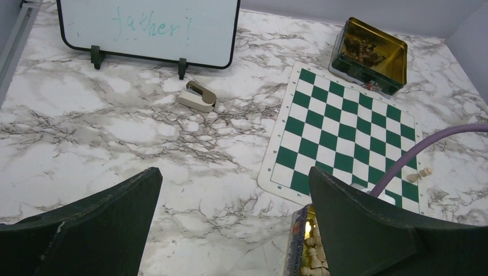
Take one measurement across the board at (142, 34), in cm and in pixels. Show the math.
Actual size ≈ 30.0 cm
Edges: (61, 34), (235, 34)
Size in pixels = 235 - 61 = 174 px
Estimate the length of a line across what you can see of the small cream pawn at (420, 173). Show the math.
Actual size ≈ 4.9 cm
Edges: (407, 180), (432, 169)
Size in pixels = sqrt((432 - 407)^2 + (180 - 169)^2) = 27 px
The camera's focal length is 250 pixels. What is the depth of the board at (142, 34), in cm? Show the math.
Distance from the camera = focal length * actual size / size in pixels = 250 * 30.0 / 174 = 43.1 cm
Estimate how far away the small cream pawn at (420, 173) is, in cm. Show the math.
Distance from the camera = focal length * actual size / size in pixels = 250 * 4.9 / 27 = 45.4 cm
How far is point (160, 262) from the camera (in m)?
0.336
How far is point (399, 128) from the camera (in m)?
0.563
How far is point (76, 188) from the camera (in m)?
0.354
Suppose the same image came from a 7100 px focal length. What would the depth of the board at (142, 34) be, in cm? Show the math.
Distance from the camera = focal length * actual size / size in pixels = 7100 * 30.0 / 174 = 1224.1 cm
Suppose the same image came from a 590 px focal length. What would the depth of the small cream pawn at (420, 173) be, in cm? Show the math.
Distance from the camera = focal length * actual size / size in pixels = 590 * 4.9 / 27 = 107.1 cm
